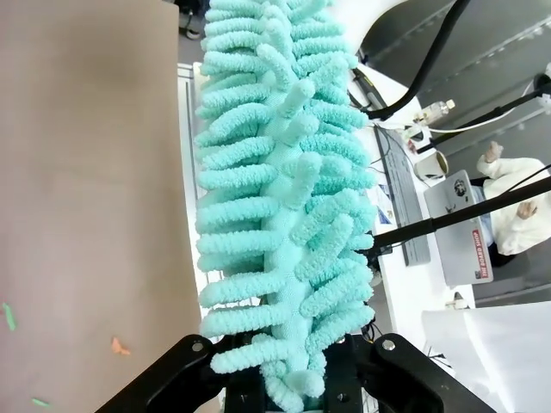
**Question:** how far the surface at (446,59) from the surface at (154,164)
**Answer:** 2332 millimetres

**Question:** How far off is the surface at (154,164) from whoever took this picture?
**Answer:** 480 millimetres

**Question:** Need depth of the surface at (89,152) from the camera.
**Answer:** 409 millimetres

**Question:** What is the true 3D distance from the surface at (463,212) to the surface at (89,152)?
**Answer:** 560 millimetres

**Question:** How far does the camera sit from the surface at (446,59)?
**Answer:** 1897 millimetres

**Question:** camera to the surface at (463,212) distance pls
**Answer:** 382 millimetres

